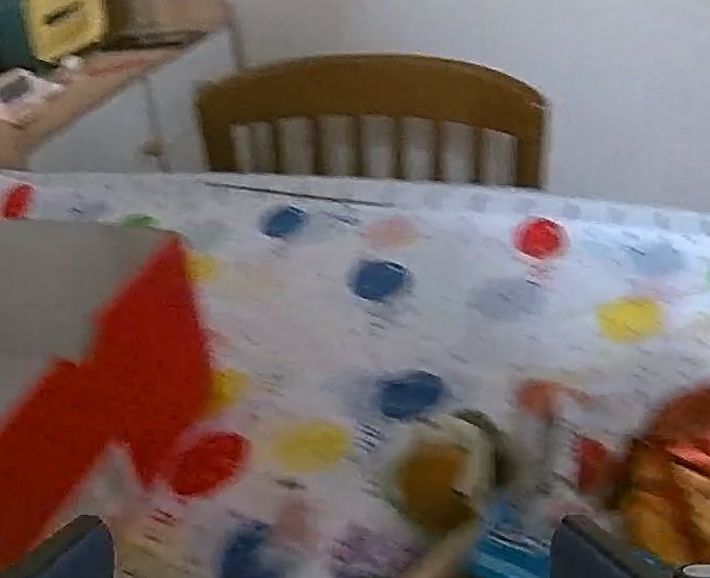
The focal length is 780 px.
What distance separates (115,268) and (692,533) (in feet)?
1.10

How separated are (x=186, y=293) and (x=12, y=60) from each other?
83.5cm

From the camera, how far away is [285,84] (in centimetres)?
95.3

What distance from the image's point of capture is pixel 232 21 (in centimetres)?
128.8

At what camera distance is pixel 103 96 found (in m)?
0.97

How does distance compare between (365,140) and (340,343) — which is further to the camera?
(365,140)

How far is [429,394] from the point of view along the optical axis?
0.45 m

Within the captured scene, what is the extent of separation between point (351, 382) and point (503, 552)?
0.19 meters

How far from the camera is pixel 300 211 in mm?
652

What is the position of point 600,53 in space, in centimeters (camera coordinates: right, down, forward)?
(38.1, -37.0, 115.1)

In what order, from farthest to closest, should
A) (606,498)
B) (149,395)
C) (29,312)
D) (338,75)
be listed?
(338,75) > (29,312) > (149,395) > (606,498)

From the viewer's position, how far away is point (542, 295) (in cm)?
52.0

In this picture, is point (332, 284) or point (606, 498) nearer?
point (606, 498)

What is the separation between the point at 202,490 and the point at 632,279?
0.32 metres

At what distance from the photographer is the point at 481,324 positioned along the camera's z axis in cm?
49.8

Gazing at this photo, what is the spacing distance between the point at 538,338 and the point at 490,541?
0.21 m

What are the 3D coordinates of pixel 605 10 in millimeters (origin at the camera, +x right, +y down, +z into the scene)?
(383, -430, 1114)

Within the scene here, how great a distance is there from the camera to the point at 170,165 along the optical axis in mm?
1137

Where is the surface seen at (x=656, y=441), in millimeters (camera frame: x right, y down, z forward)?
(122, 60, 298)

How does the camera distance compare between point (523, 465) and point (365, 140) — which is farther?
point (365, 140)

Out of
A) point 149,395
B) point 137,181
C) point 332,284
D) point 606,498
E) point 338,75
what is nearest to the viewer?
point 606,498

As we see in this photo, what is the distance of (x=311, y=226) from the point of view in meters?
0.63

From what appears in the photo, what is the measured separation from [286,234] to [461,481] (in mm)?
325
